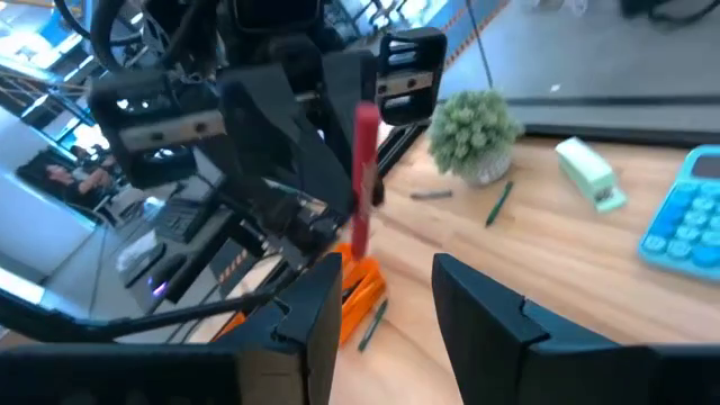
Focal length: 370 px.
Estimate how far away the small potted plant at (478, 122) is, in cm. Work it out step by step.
Physical size ≈ 14.0 cm
Edge pixels: (455, 175), (494, 90)
Size in pixels = √((494 - 455)² + (175 - 90)²) = 94 px
Depth = focal length · physical size / size in pixels = 370 · 14.0 / 94 = 55.1 cm
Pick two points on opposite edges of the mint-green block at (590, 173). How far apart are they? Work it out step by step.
Physical size ≈ 12.0 cm
Edge pixels: (563, 140), (619, 207)
Size in pixels = √((619 - 563)² + (207 - 140)²) = 87 px
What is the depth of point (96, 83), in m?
0.16
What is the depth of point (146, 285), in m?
1.03
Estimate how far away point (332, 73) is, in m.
0.18
